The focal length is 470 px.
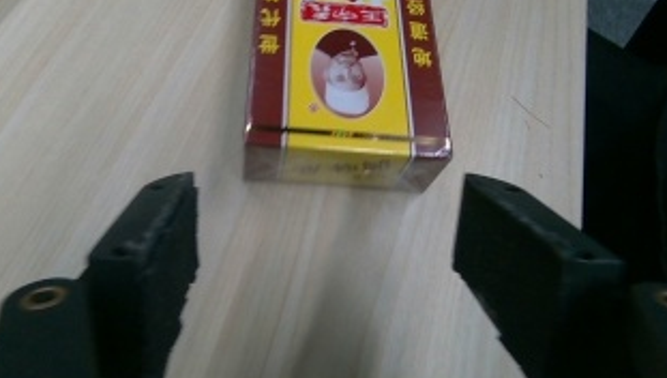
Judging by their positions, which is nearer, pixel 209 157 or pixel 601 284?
pixel 601 284

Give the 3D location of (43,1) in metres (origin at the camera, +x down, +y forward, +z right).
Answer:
(-0.070, 0.161, -0.107)

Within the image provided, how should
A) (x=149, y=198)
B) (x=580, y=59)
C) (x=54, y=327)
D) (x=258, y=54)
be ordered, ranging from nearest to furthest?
(x=54, y=327) < (x=149, y=198) < (x=258, y=54) < (x=580, y=59)

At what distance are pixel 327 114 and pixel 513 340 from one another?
7.3 centimetres

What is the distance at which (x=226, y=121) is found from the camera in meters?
0.15

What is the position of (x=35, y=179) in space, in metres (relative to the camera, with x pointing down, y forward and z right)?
(-0.003, 0.133, -0.091)

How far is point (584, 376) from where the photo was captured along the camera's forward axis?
0.08 meters

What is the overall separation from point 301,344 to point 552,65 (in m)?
0.14

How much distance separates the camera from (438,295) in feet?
0.47

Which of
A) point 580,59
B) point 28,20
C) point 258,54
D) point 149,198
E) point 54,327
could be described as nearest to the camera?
point 54,327

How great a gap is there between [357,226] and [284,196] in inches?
0.96

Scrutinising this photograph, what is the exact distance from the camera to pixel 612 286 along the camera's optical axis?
0.07m

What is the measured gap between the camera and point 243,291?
5.19 inches

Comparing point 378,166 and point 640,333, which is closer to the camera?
point 640,333

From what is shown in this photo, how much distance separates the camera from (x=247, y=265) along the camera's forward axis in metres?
0.14

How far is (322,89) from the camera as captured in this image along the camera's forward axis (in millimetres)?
134

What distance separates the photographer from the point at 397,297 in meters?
0.14

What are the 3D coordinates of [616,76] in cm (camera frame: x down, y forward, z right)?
(-6.7, 29.1, 16.6)

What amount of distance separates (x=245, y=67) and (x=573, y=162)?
12.0 centimetres

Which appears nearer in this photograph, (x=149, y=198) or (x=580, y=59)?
(x=149, y=198)

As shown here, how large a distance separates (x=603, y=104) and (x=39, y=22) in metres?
0.29

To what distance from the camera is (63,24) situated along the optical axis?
158 mm

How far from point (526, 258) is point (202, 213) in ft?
0.30
